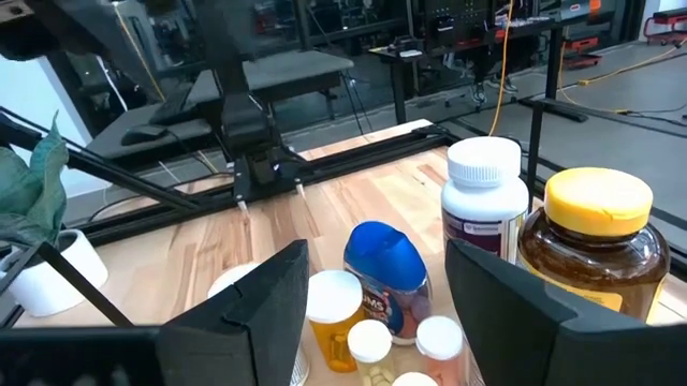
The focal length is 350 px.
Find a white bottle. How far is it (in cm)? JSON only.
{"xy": [485, 196], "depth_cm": 24.3}
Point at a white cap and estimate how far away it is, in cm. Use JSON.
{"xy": [485, 161], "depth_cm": 23.7}
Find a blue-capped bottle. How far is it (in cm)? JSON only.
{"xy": [382, 258], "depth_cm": 23.2}
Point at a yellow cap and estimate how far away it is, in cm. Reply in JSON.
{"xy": [597, 198], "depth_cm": 16.9}
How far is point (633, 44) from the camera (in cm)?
407.0
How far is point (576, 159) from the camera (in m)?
2.169
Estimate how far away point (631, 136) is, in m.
2.320
